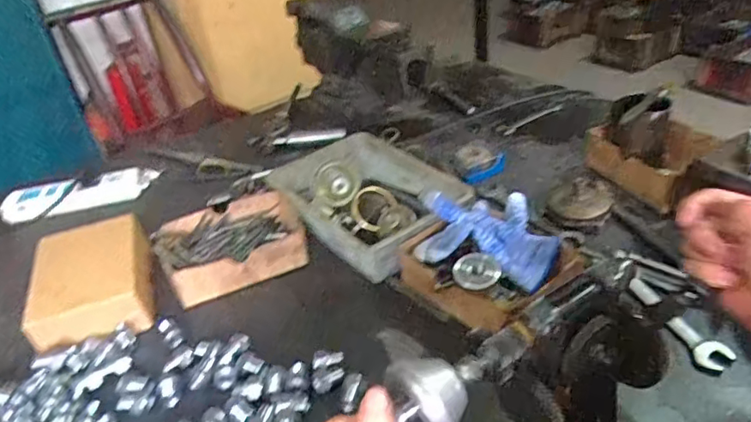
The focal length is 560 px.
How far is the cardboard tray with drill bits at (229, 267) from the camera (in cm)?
72.2
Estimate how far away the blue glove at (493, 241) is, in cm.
64.1
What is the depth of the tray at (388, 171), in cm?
75.0
